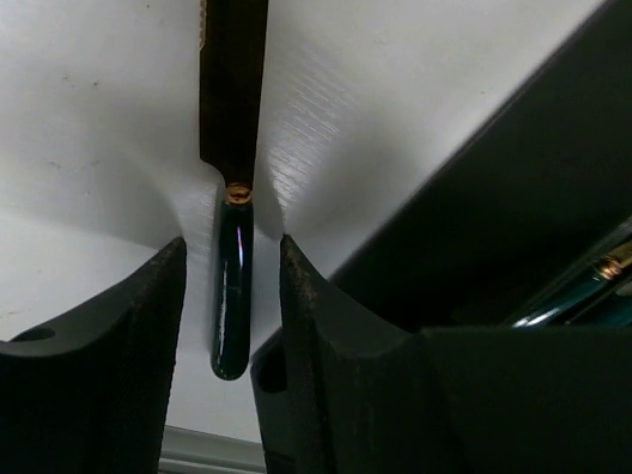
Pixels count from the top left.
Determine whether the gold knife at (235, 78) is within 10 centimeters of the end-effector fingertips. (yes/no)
yes
